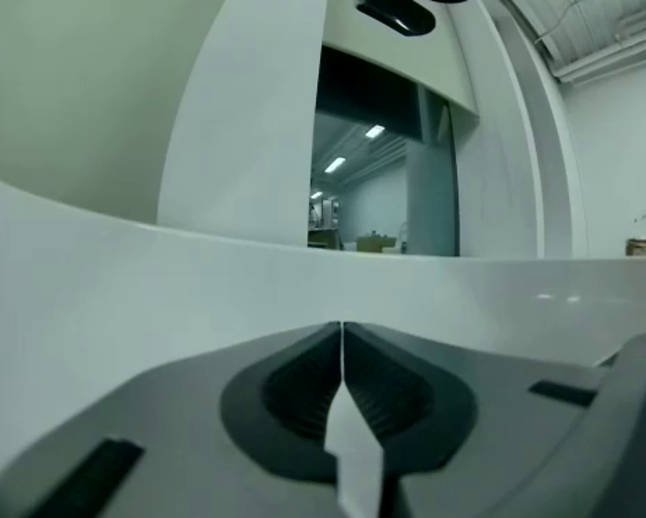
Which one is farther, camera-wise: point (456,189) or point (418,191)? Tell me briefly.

My answer is point (418,191).

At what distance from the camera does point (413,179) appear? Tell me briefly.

Point (413,179) sits about 112.6 cm away.

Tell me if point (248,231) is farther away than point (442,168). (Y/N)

N

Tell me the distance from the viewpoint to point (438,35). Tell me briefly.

Point (438,35) sits about 54.3 cm away.

